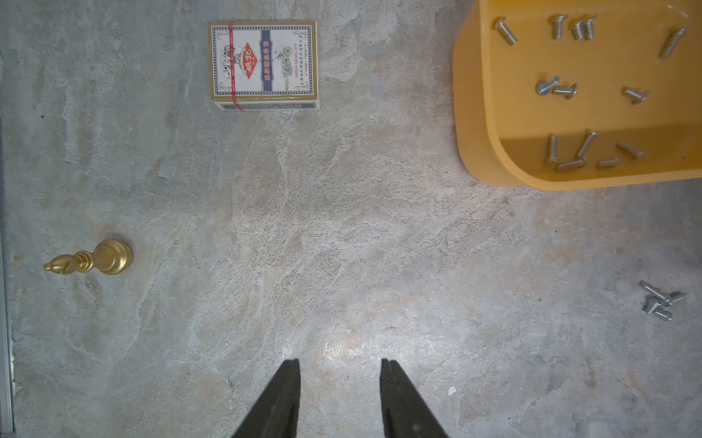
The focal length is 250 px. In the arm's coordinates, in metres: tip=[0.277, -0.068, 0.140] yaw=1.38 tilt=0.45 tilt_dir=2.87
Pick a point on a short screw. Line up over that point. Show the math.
Short screw: at (501, 26)
Spot straight below the gripper: (336, 285)
Gap right in the picture ≈ 0.142 m
Gap up in the picture ≈ 0.211 m
Picture right, in the arm's axes = (cos(yaw), sin(yaw)) = (cos(1.38), sin(1.38)) = (0.190, 0.982)
Picture up, in the arm's axes = (-sin(yaw), cos(yaw)) = (-0.982, 0.190)
Move = gap right × picture right + gap up × picture up = 0.142 × (0.190, 0.982) + 0.211 × (-0.982, 0.190) = (-0.180, 0.180) m
Goal = tip + move = (0.277, -0.068) + (-0.180, 0.180) = (0.097, 0.112) m
Distance to move = √((-0.180)² + 0.180²) = 0.255 m
Lined up before moving (within 0.02 m)? 0.255 ≥ 0.02, so no
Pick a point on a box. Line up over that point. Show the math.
Box: at (274, 50)
Spot straight below the gripper: (336, 285)
Gap right in the picture ≈ -0.050 m
Gap up in the picture ≈ 0.183 m
Picture right, in the arm's axes = (cos(yaw), sin(yaw)) = (cos(1.38), sin(1.38)) = (0.190, 0.982)
Picture up, in the arm's axes = (-sin(yaw), cos(yaw)) = (-0.982, 0.190)
Move = gap right × picture right + gap up × picture up = -0.050 × (0.190, 0.982) + 0.183 × (-0.982, 0.190) = (-0.189, -0.014) m
Goal = tip + move = (0.277, -0.068) + (-0.189, -0.014) = (0.088, -0.082) m
Distance to move = √((-0.189)² + (-0.014)²) = 0.190 m
Lined up before moving (within 0.02 m)? 0.190 ≥ 0.02, so no
